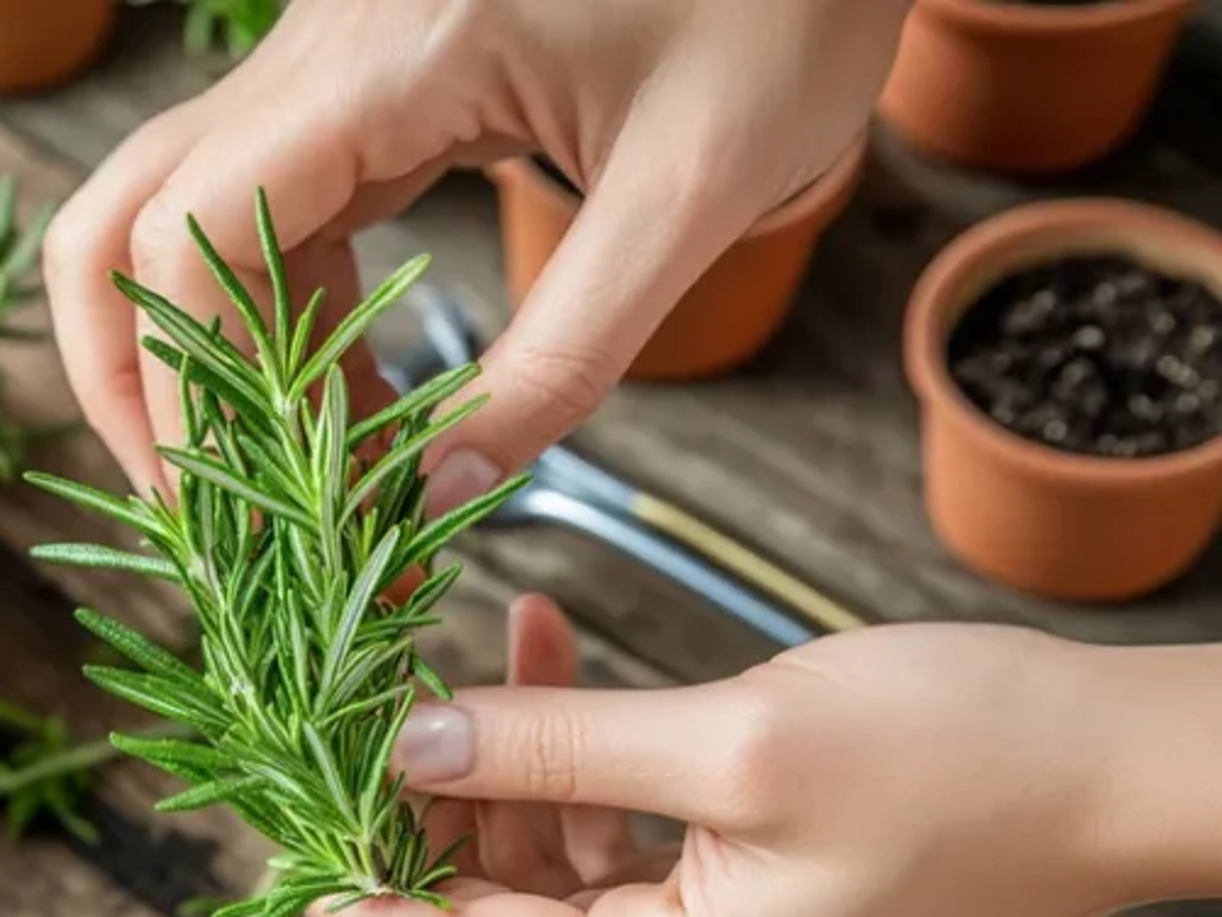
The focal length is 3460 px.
The small terracotta pot at (706,303) and the garden tool at (630,513) are 0.052 metres apart.
The camera sees the small terracotta pot at (706,303) at a depth of 0.798 metres.
The garden tool at (630,513) lies at roughly 0.793 metres from the camera.
